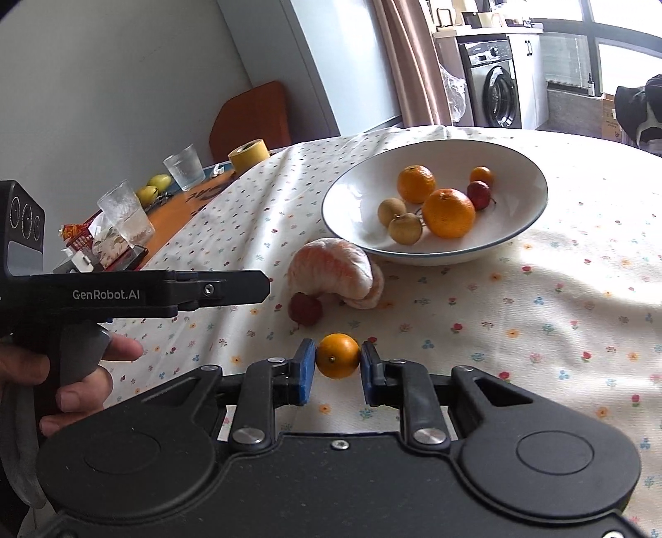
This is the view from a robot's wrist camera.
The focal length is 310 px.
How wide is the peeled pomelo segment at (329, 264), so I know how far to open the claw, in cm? 3.9 cm
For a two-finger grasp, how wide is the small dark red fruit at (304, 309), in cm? 2.6 cm
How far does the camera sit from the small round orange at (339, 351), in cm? 12.2 cm
